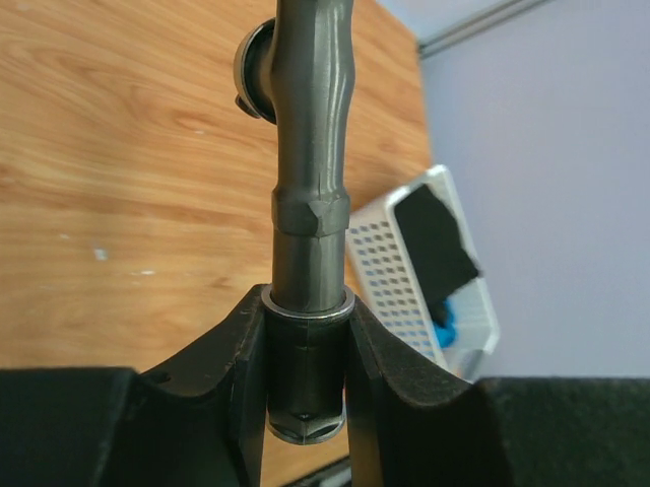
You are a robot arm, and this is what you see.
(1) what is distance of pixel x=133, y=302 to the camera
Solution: 34.5 centimeters.
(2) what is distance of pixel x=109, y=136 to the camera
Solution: 35.3 centimeters.
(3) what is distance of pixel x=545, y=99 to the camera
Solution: 79.6 centimeters.
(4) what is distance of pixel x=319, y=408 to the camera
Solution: 12.0 centimeters.
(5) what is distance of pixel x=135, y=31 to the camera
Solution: 38.9 centimeters.
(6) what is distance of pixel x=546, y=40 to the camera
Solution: 80.1 centimeters.
